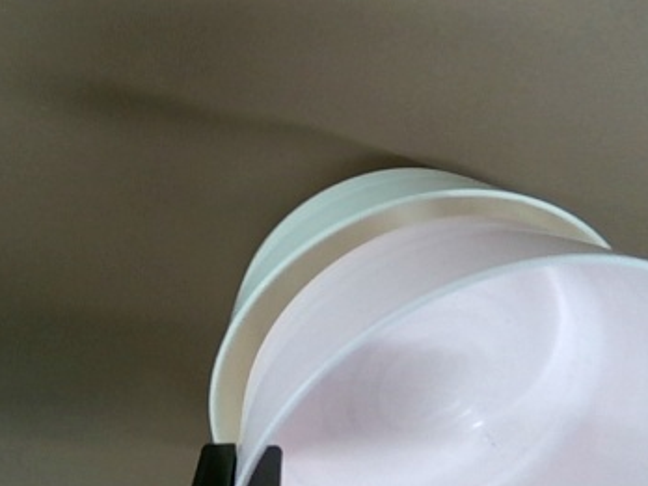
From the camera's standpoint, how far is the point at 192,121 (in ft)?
0.653

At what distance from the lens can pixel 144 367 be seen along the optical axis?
0.233 meters

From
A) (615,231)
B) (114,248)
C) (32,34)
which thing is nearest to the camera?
(32,34)

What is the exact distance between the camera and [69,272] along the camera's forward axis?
0.696 feet

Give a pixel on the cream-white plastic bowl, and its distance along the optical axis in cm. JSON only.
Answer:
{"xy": [326, 228], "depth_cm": 18.1}

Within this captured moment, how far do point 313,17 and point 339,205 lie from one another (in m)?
0.051

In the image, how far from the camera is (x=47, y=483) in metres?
0.247

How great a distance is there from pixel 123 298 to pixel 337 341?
4.42 inches

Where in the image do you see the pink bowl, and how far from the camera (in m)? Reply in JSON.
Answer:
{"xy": [501, 412], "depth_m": 0.196}

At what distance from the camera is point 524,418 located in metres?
0.195

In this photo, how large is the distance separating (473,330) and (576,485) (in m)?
0.044

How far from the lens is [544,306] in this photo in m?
0.190

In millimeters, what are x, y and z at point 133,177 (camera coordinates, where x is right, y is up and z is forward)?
(-55, 19, 203)

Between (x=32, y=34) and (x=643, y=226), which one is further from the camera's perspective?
(x=643, y=226)

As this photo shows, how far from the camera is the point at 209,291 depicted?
22.5 centimetres

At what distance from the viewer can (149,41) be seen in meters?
0.187

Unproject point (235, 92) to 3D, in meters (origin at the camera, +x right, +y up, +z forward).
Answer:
(-0.025, 0.042, 0.198)

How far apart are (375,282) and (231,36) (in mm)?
89

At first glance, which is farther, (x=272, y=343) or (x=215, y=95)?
(x=215, y=95)
